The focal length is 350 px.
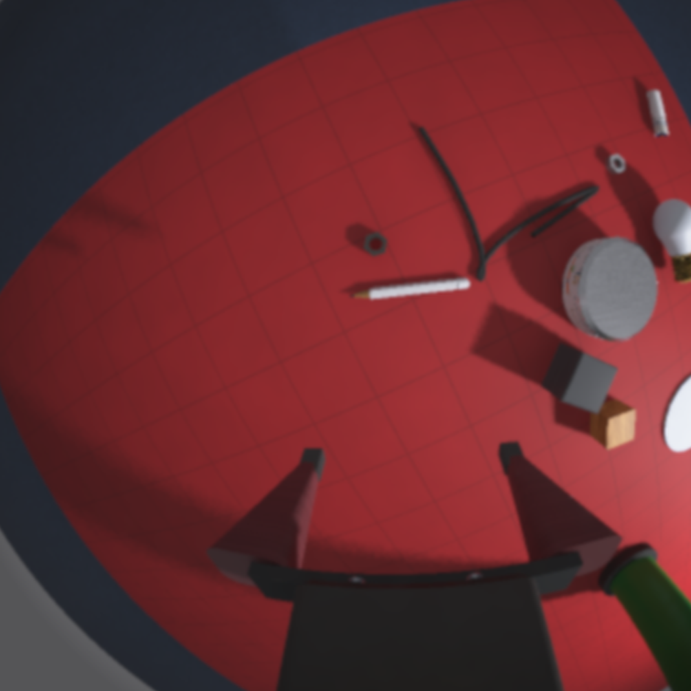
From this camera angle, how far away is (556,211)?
231mm

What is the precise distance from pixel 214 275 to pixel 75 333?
19.7 centimetres

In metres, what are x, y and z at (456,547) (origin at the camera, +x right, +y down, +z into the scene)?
(0.102, 0.208, 0.304)

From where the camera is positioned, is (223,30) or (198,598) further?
(223,30)

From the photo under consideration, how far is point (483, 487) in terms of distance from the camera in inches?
11.27

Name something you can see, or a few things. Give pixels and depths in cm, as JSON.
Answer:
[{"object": "block", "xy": [578, 379], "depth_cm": 21.7}, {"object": "nut", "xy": [373, 236], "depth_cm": 24.6}, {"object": "can", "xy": [609, 289], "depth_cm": 20.6}, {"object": "pencil", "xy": [414, 289], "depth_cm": 25.2}, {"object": "cube", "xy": [613, 423], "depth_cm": 23.0}, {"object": "bulb", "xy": [677, 236], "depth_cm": 18.7}]

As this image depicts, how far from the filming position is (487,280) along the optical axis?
0.821ft

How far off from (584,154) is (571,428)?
0.817 ft

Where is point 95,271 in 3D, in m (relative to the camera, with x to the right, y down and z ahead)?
(-0.257, -0.064, 0.291)

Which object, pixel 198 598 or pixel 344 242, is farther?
pixel 198 598

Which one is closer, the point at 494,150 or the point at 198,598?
the point at 494,150

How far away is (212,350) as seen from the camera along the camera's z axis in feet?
0.945

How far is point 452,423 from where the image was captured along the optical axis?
0.907 ft

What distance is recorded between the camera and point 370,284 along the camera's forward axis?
10.30 inches

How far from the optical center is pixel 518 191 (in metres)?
0.232

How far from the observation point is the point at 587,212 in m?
0.227

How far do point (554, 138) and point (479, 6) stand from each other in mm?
155

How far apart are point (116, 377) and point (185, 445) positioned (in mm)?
99
